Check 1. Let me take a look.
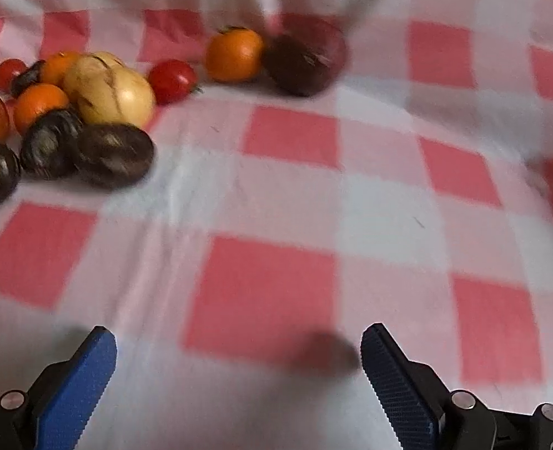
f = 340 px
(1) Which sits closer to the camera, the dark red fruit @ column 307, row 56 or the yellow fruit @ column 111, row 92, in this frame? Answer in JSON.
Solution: {"estimate": "yellow fruit"}
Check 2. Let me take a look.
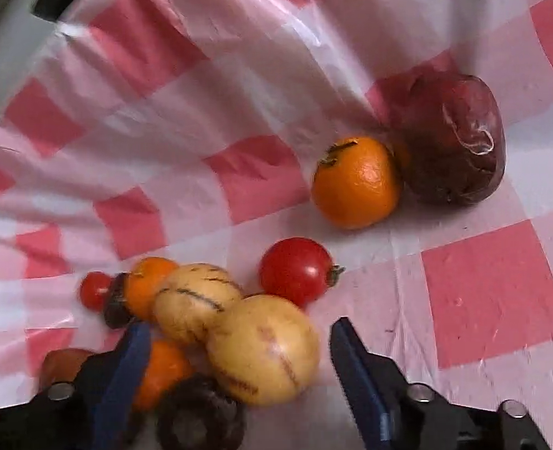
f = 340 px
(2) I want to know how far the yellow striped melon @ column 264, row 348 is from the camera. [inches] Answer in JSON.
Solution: {"estimate_in": 5}
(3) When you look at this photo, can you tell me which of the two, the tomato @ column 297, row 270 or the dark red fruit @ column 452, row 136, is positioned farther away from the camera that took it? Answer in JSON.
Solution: {"estimate": "tomato"}
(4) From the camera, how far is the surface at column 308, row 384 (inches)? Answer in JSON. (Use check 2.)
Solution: {"estimate_in": 5}
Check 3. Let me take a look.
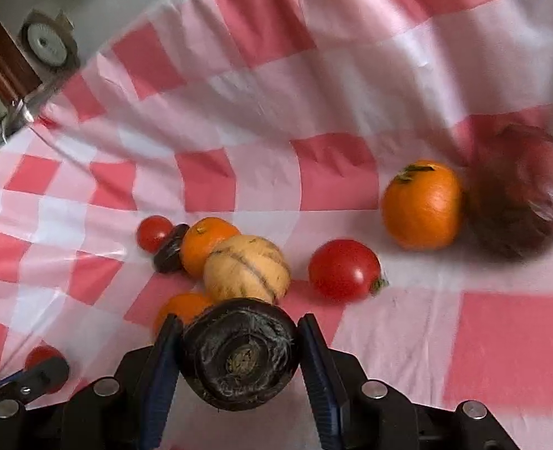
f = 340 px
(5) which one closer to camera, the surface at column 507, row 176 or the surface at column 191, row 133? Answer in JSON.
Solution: {"estimate": "surface at column 507, row 176"}
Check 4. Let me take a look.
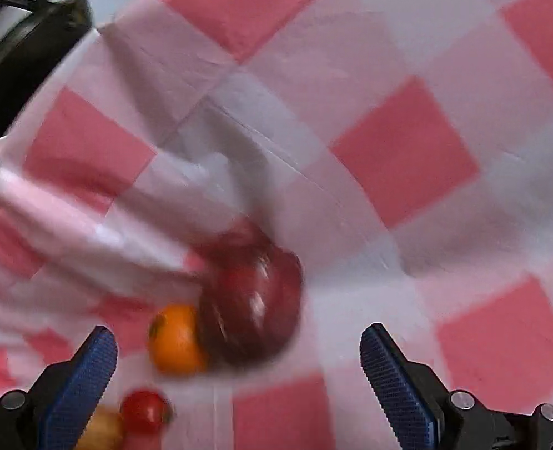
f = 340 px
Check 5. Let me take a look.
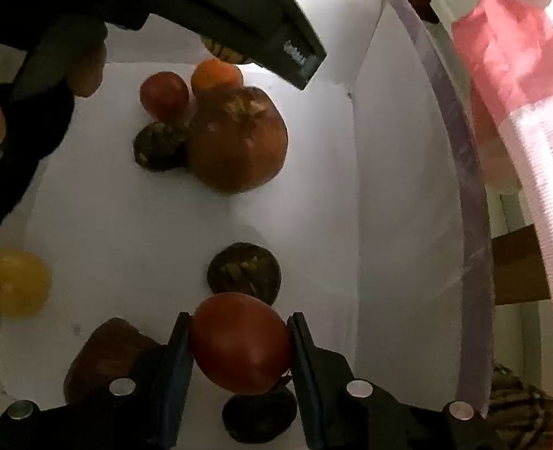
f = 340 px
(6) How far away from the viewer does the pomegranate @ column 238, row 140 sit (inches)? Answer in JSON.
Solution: {"estimate_in": 7}
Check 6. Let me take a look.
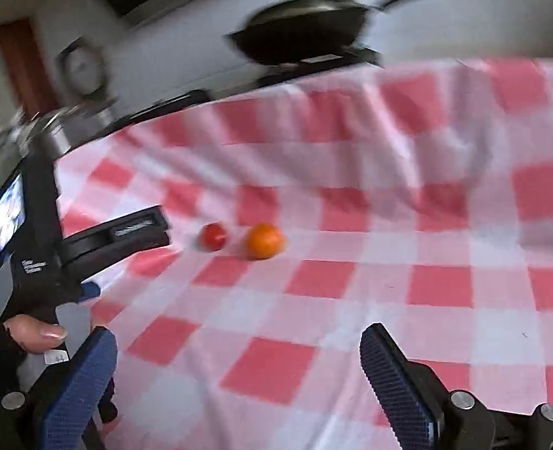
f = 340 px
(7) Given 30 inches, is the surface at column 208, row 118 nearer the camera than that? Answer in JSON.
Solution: {"estimate": true}
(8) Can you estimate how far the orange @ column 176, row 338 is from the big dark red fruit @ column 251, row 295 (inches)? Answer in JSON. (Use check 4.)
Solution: {"estimate_in": 2}
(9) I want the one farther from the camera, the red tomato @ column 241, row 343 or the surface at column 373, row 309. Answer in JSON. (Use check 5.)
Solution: {"estimate": "surface at column 373, row 309"}
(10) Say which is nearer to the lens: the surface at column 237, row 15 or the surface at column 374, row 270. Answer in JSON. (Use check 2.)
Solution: {"estimate": "surface at column 237, row 15"}
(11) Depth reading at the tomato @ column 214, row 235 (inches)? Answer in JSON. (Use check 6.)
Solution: {"estimate_in": 16}
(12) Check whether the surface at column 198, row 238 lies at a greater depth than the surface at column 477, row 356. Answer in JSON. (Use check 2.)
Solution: {"estimate": true}
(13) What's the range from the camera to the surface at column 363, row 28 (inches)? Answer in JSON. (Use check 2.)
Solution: {"estimate_in": 6}
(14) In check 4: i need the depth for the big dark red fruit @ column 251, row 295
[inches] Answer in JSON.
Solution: {"estimate_in": 6}
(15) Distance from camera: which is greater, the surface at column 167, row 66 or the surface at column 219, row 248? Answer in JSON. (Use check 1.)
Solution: {"estimate": "surface at column 167, row 66"}
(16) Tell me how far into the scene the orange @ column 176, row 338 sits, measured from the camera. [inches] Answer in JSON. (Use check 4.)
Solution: {"estimate_in": 7}
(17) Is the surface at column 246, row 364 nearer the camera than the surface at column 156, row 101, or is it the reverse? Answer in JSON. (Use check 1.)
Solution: {"estimate": "surface at column 246, row 364"}
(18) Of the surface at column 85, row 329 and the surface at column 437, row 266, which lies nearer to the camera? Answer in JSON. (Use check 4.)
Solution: {"estimate": "surface at column 437, row 266"}
